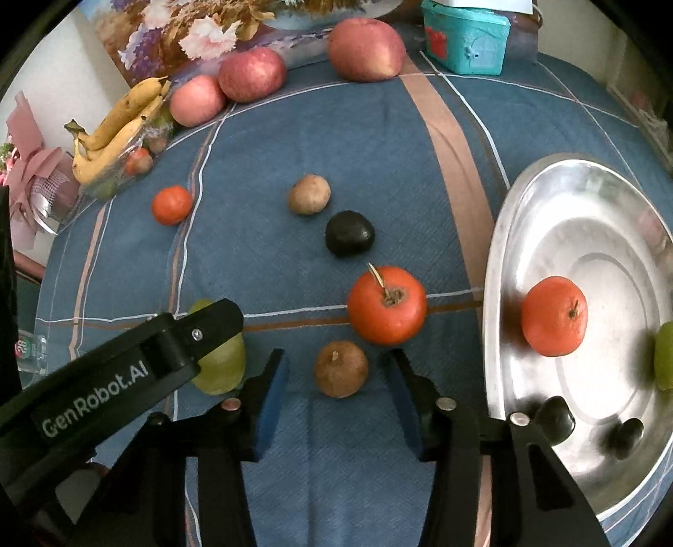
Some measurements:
(1) Which is the more faraway one, the orange near (555, 312) or the green fruit near (223, 367)?
Solution: the green fruit
(2) Find the distance between the brown fruit near (342, 369) and the camera.
Solution: around 4.2 inches
(3) dist the orange near (555, 312) to the green fruit near (223, 367)?
Solution: around 6.2 inches
(4) How wide must the gripper open to fit around the brown fruit near (342, 369)?
Solution: around 0.9 inches
